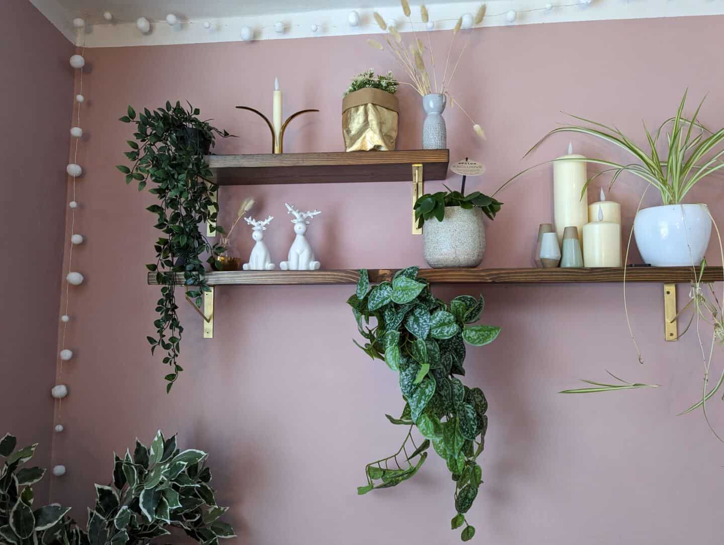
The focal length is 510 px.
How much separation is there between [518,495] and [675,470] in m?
0.41

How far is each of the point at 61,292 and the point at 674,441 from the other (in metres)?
1.76

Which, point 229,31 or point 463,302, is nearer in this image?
point 463,302

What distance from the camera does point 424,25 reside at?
1.48 m

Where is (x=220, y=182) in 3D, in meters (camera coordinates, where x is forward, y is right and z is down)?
(1.48, -0.41, -0.26)

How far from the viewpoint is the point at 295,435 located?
1.42 m

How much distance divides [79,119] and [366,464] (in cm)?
133

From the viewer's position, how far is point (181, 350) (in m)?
1.46

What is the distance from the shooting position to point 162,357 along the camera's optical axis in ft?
4.82

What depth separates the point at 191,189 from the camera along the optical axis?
1300 mm

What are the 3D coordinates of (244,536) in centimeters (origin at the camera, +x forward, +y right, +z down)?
(140, -33, 73)

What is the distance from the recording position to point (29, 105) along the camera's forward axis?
1.38 m

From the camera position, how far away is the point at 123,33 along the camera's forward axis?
5.13 ft

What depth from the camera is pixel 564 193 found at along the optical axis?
4.44ft

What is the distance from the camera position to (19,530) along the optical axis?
1.08 meters

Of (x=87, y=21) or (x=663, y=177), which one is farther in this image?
(x=87, y=21)

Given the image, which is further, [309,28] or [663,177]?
[309,28]

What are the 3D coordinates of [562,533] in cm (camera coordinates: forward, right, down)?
(133, 53, 69)

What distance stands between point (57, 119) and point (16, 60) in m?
0.18

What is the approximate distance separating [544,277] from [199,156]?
92 centimetres

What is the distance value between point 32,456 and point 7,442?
0.23m
